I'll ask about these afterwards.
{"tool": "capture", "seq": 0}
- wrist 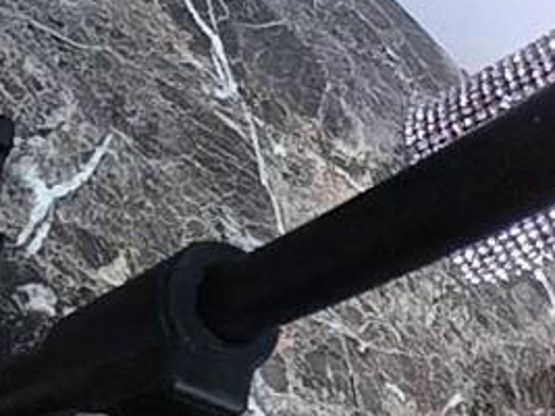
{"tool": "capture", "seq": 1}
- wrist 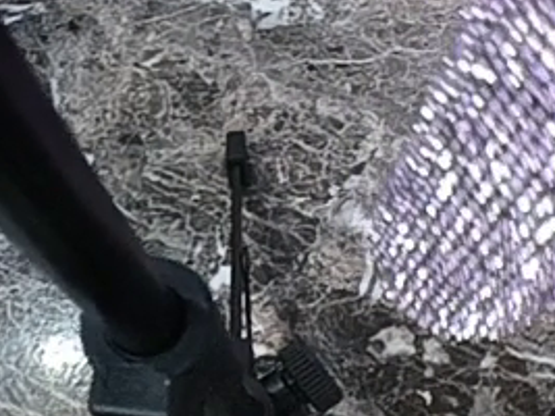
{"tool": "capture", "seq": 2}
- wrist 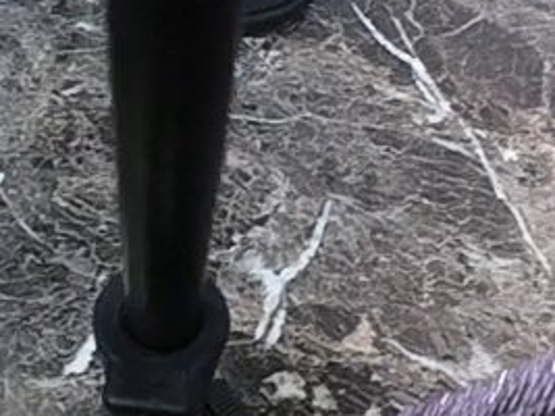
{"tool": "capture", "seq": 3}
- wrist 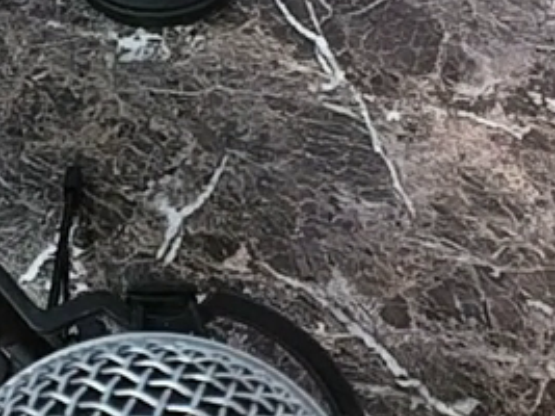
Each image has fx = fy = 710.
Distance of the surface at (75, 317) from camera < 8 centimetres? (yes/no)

no

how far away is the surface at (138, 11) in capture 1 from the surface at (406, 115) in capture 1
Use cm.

13.3 centimetres

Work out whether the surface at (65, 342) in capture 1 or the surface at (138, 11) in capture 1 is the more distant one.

the surface at (138, 11) in capture 1

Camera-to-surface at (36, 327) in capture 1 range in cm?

25.8 centimetres

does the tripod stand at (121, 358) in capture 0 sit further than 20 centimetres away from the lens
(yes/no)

no

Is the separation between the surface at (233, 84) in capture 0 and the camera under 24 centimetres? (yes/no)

no

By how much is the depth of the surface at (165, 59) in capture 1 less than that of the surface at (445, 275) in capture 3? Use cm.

6.3 centimetres

